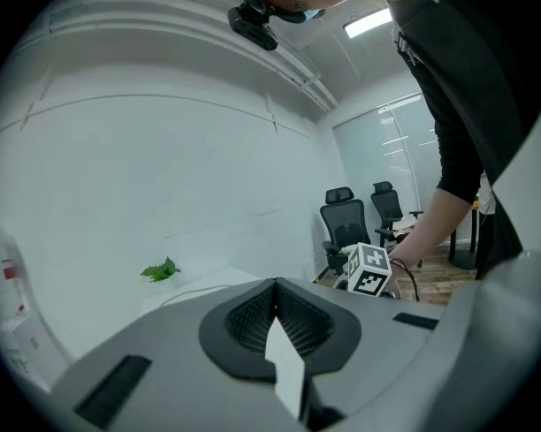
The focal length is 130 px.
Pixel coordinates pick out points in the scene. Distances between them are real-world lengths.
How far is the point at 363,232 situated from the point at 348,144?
1.63 metres

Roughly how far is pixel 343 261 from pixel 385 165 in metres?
1.73

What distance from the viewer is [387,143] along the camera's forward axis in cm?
153.8

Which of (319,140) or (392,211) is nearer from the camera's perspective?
(392,211)

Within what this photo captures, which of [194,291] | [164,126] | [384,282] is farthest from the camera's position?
[164,126]

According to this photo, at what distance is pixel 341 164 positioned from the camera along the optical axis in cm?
213.9

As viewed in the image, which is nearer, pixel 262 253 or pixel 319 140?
pixel 262 253

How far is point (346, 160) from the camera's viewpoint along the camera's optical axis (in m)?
2.08

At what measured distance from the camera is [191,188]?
2.674 ft

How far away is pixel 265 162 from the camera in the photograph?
1295mm

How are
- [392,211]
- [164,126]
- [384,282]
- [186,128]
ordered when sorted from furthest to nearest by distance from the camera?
1. [392,211]
2. [186,128]
3. [164,126]
4. [384,282]

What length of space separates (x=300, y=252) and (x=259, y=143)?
1269mm

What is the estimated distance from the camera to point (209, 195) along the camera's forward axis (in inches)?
35.19

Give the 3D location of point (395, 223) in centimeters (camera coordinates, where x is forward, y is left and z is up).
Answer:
(136.2, -163.3, -9.2)

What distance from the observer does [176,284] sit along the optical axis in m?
0.66

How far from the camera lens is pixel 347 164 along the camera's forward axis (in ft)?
6.85

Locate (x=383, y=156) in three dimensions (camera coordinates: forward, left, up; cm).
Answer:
(164.8, -179.6, 95.0)

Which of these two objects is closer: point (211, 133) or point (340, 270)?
point (211, 133)

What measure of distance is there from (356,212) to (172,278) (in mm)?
1794

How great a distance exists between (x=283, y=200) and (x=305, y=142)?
1188 millimetres

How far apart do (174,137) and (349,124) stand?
2580mm

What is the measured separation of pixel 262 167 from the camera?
49.68 inches

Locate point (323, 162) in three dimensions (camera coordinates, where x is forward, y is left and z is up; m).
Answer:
(2.214, -0.944, 0.957)
